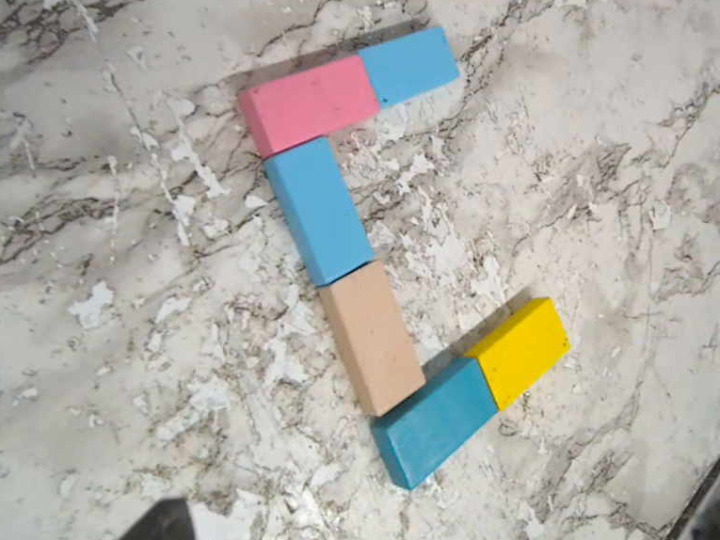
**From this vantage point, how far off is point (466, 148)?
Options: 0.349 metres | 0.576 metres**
0.349 metres

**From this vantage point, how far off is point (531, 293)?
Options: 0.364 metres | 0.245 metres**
0.364 metres

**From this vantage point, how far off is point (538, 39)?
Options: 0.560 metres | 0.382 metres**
0.382 metres

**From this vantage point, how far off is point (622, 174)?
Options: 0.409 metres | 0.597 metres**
0.409 metres

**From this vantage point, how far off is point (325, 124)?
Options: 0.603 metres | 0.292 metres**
0.292 metres

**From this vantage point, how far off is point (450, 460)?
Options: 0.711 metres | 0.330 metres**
0.330 metres

